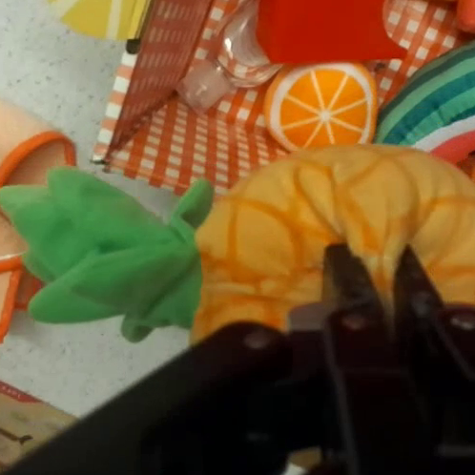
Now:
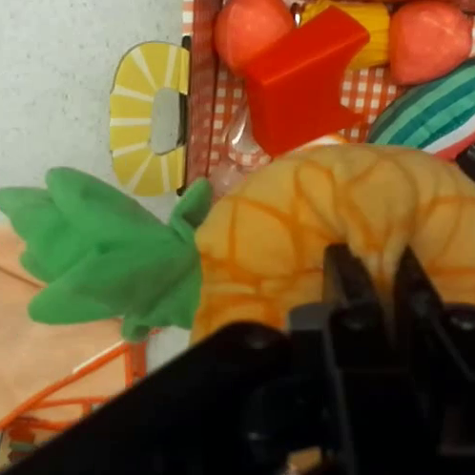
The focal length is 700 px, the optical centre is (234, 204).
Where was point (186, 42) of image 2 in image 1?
out of view
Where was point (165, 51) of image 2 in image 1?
out of view
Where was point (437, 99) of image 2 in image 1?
out of view
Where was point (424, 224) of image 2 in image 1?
moved
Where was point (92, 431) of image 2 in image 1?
on the gripper
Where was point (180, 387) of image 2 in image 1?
on the gripper
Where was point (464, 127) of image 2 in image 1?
out of view
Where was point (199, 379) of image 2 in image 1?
on the gripper
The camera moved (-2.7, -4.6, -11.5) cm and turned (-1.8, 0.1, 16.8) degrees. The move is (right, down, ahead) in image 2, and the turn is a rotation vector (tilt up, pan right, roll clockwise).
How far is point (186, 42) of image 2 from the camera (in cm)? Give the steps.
Match in image 1: out of view, so can't triangulate
Estimated depth ≈ 35.2 cm
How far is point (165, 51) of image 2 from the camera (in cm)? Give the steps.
Match in image 1: out of view, so can't triangulate
Estimated depth ≈ 34.6 cm
